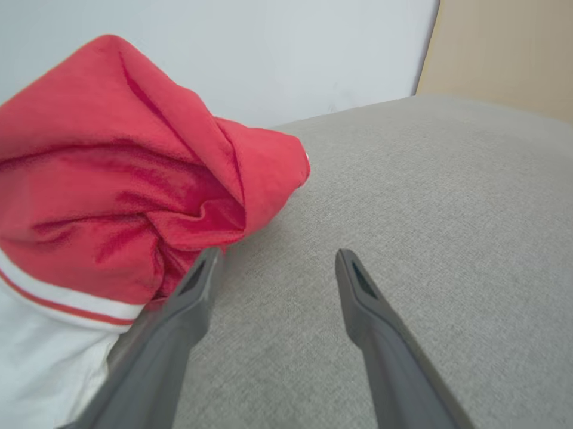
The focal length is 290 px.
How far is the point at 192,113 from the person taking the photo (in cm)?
14.2

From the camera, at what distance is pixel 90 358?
0.442ft

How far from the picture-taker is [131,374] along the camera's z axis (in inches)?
2.26

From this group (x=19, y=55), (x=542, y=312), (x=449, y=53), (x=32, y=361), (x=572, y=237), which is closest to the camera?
(x=32, y=361)

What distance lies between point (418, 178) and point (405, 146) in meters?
0.091

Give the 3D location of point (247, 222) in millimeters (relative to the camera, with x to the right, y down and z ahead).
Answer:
(-20, 4, 144)

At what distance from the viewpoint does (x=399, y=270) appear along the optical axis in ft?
0.660

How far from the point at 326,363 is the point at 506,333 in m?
0.111

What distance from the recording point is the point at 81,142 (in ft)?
0.423

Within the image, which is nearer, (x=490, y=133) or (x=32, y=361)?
(x=32, y=361)

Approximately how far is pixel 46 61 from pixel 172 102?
47.3 centimetres

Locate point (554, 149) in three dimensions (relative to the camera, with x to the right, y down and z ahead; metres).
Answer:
(0.378, -0.093, 0.410)

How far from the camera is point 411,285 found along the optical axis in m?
0.191

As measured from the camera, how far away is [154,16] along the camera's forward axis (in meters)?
0.520

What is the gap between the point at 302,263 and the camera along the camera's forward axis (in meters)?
0.203

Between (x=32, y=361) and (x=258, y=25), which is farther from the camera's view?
(x=258, y=25)

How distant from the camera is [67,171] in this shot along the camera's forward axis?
5.11 inches

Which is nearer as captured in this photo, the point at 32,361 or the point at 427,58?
the point at 32,361

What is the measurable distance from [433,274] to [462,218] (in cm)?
8.8

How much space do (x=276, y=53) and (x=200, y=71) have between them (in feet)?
0.664

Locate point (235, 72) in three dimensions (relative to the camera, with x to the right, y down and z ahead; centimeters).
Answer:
(-11.5, -31.6, 66.8)

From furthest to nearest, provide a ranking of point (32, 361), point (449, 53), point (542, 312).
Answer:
point (449, 53) > point (542, 312) > point (32, 361)

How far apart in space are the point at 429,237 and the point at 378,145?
0.631ft
